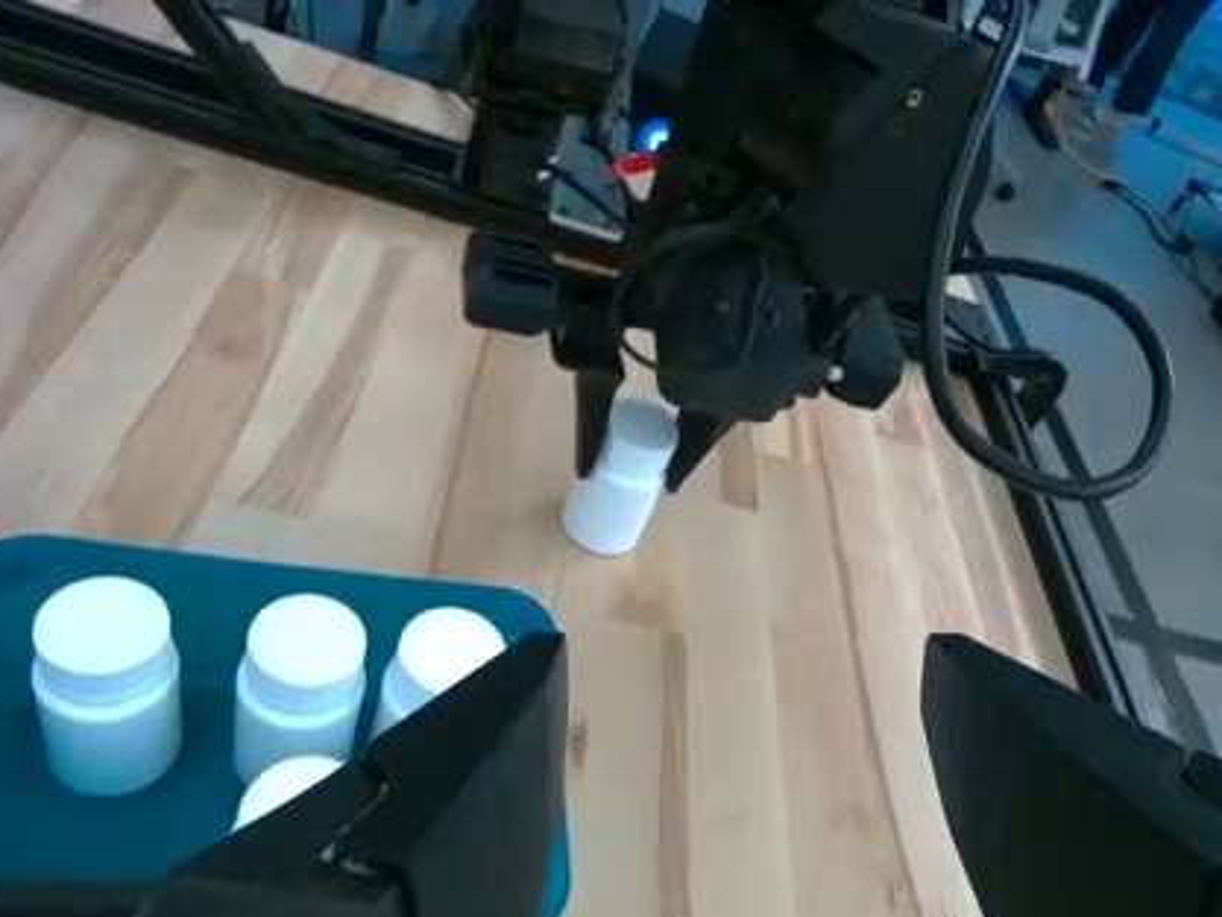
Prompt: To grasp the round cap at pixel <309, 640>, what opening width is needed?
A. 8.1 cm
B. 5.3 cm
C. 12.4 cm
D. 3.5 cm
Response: D

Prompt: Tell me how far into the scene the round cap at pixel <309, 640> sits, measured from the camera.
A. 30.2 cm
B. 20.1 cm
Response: A

